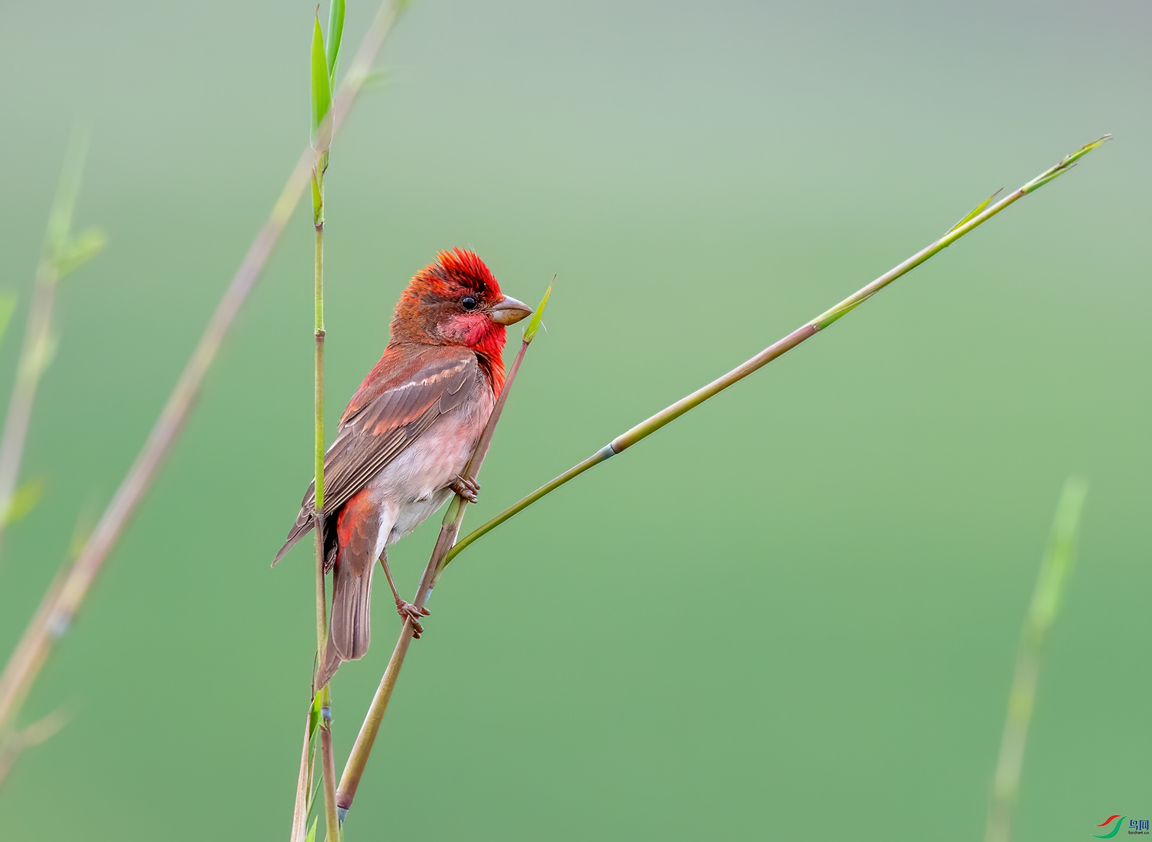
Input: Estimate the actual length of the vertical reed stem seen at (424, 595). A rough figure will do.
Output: Approx. 16 cm.
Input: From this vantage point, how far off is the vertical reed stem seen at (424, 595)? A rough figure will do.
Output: Approx. 48 cm.
